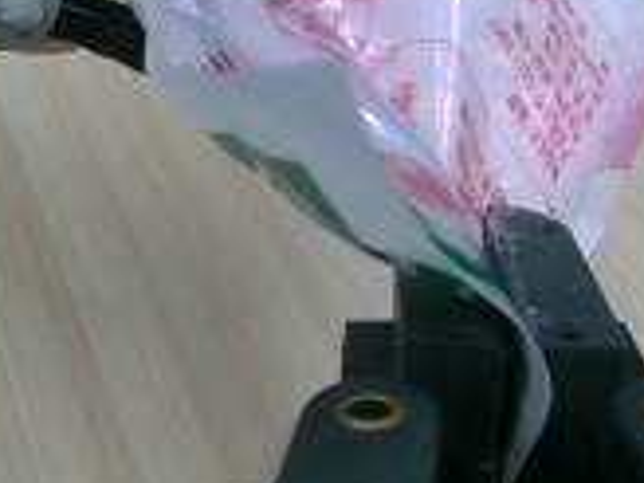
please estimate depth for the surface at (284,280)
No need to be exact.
31 centimeters.
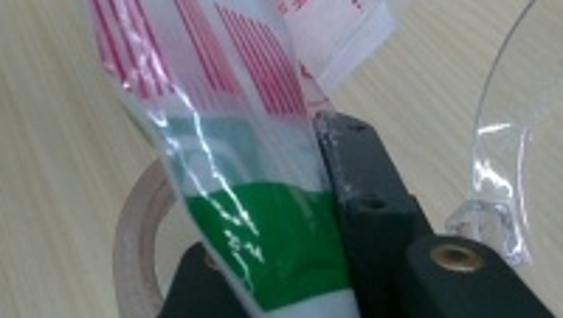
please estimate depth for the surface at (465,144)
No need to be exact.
30 centimeters.
